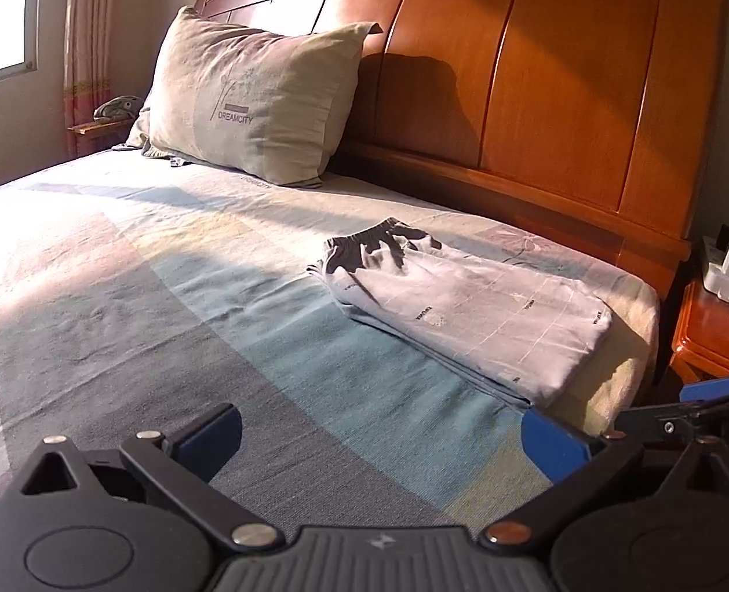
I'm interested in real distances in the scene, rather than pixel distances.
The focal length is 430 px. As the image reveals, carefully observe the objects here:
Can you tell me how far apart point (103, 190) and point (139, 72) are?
66.35 inches

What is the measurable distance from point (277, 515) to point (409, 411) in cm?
13.7

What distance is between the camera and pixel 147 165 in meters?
1.044

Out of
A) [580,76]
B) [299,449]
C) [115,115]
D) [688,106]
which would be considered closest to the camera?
[299,449]

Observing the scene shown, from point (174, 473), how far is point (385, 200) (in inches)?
28.47

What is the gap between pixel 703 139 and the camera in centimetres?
43.0

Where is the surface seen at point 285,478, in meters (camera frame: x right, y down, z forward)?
(-0.055, 0.124, 0.271)

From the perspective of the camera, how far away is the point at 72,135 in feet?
6.090

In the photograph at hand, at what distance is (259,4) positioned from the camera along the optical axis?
1.090 m

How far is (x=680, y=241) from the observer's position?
1.619 ft

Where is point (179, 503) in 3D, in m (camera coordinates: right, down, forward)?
(-0.035, 0.038, 0.068)

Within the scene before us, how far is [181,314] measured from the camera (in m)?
0.439

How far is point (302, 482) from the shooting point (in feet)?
0.884

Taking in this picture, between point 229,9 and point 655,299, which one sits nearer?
point 655,299

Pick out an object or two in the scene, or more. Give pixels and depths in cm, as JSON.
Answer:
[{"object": "wooden headboard", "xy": [532, 90], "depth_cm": 60.8}, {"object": "bed", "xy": [155, 310], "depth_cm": 44.2}, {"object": "pillow", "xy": [254, 101], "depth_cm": 77.9}, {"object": "folded grey trousers", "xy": [468, 307], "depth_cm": 43.9}]

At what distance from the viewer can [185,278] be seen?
0.503 m

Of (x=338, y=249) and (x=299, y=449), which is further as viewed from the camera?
(x=338, y=249)

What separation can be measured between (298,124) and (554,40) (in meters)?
0.491
